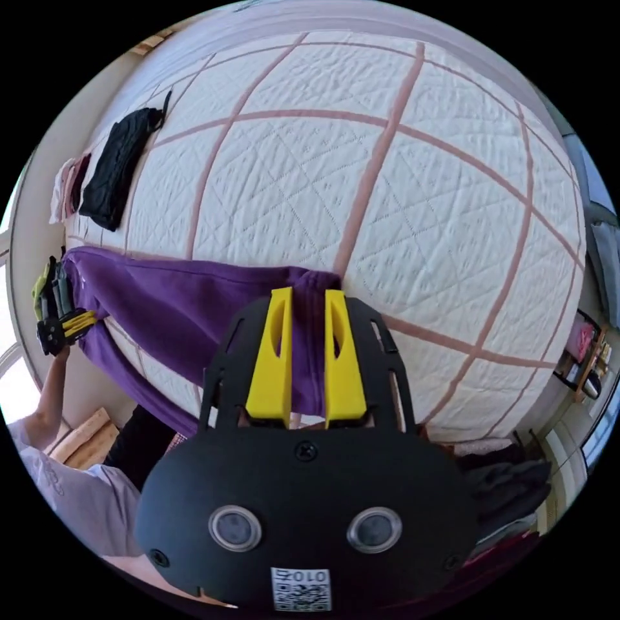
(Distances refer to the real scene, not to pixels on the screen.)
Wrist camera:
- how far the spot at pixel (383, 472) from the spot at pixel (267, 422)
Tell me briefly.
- 4.4 cm
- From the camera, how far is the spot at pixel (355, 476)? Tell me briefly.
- Looks like 3.9 cm.
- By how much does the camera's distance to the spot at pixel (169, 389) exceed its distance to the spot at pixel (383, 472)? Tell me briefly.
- Looks like 25.5 cm.
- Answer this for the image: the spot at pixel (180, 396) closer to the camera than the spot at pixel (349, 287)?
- No.
